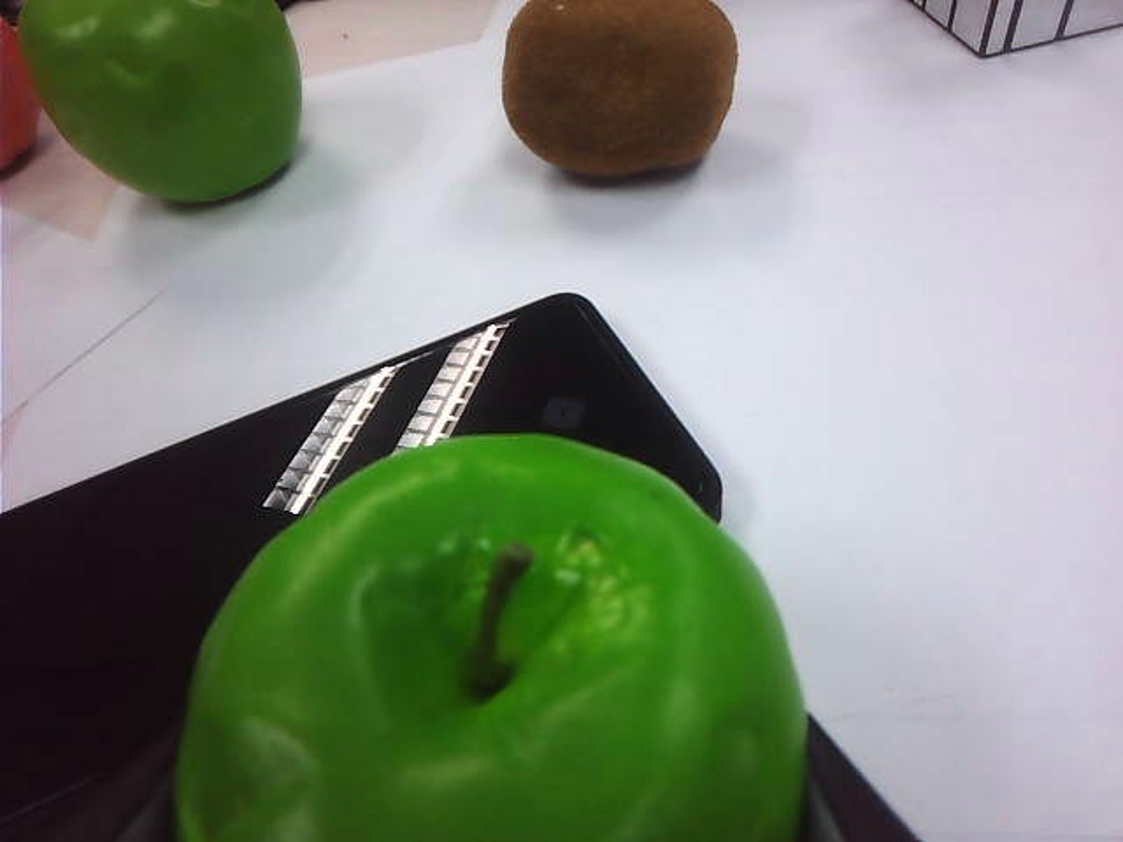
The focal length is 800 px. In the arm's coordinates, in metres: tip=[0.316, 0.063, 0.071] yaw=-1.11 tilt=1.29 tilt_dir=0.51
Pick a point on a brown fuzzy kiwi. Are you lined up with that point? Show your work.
Brown fuzzy kiwi: pixel (618, 86)
Where the gripper would land if lowered vertically: (497, 728)
Error right in the image ≈ 0.016 m
Error up in the image ≈ 0.182 m
Image right, in the arm's axes = (cos(yaw), sin(yaw)) = (cos(-1.11), sin(-1.11)) = (0.445, -0.896)
Image up, in the arm's axes = (-sin(yaw), cos(yaw)) = (0.896, 0.445)
Move = error right × image right + error up × image up = 0.016 × (0.445, -0.896) + 0.182 × (0.896, 0.445) = (0.170, 0.067) m
Goal = tip + move = (0.316, 0.063) + (0.170, 0.067) = (0.486, 0.130) m
Length of the move = √(0.170² + 0.067²) = 0.183 m
Lined up (within 0.02 m)? 0.183 ≥ 0.02, so no
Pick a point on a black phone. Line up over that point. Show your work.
Black phone: pixel (123, 562)
Where the gripper would land if lowered vertically: (497, 728)
Error right in the image ≈ -0.096 m
Error up in the image ≈ 0.054 m
Image right, in the arm's axes = (cos(yaw), sin(yaw)) = (cos(-1.11), sin(-1.11)) = (0.445, -0.896)
Image up, in the arm's axes = (-sin(yaw), cos(yaw)) = (0.896, 0.445)
Move = error right × image right + error up × image up = -0.096 × (0.445, -0.896) + 0.054 × (0.896, 0.445) = (0.006, 0.110) m
Goal = tip + move = (0.316, 0.063) + (0.006, 0.110) = (0.322, 0.173) m
Length of the move = √(0.006² + 0.110²) = 0.110 m
Lined up before moving (within 0.02 m)? 0.110 ≥ 0.02, so no
